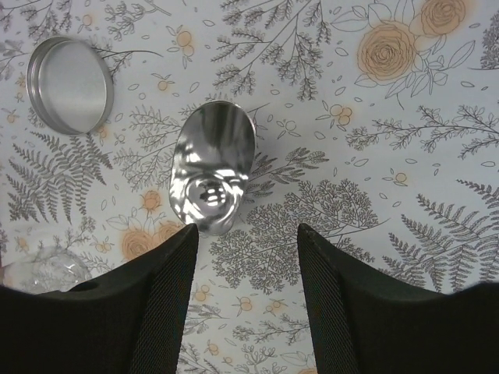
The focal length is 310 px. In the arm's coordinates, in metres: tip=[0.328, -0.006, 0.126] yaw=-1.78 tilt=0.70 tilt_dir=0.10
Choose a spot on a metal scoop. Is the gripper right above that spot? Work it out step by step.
Metal scoop: pixel (214, 155)
Where the gripper would land: (283, 184)
Offset right in the image ≈ -0.041 m
Offset up in the image ≈ 0.028 m
Image right, in the arm's axes = (cos(yaw), sin(yaw)) = (cos(-1.78), sin(-1.78)) = (-0.208, -0.978)
Image up, in the arm's axes = (-sin(yaw), cos(yaw)) = (0.978, -0.208)
Move = offset right · image right + offset up · image up = -0.041 · (-0.208, -0.978) + 0.028 · (0.978, -0.208) = (0.036, 0.034) m
Goal = tip + move = (0.328, -0.006) + (0.036, 0.034) = (0.364, 0.028) m
Distance to move = √(0.036² + 0.034²) = 0.050 m
Lined up (within 0.02 m)? 0.050 ≥ 0.02, so no
